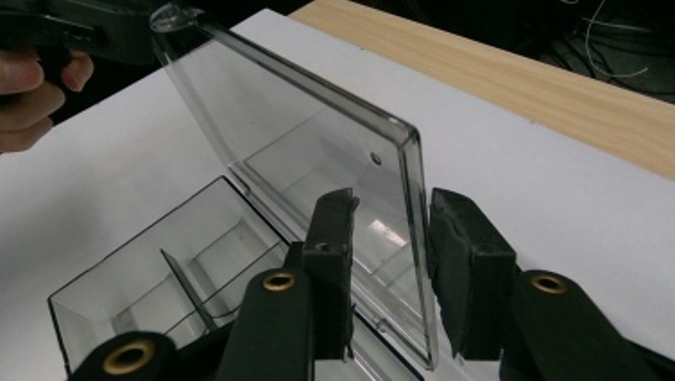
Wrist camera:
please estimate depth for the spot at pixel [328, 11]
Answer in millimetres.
535

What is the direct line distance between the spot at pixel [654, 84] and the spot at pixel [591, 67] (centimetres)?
18.6

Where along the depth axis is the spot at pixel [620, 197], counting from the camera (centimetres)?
23.2

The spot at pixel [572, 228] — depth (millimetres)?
227

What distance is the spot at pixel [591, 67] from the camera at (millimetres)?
1255

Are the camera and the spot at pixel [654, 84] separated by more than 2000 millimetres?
no

